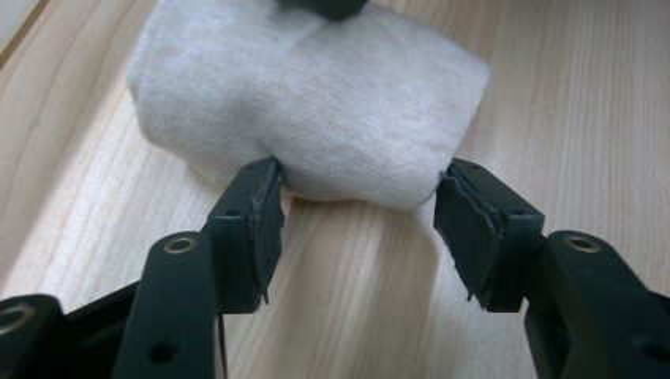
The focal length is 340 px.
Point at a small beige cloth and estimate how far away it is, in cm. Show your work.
Pixel: (264, 81)
Endpoints: (134, 59), (467, 126)
Apparent span = √((467 - 134)² + (126 - 59)²) = 340 px
True span ≈ 8.6 cm
Distance from the camera = focal length × true span / apparent span = 340 × 8.6 / 340 = 8.6 cm
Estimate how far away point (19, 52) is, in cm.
13.0
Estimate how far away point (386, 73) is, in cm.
8.7
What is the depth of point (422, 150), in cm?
8.7
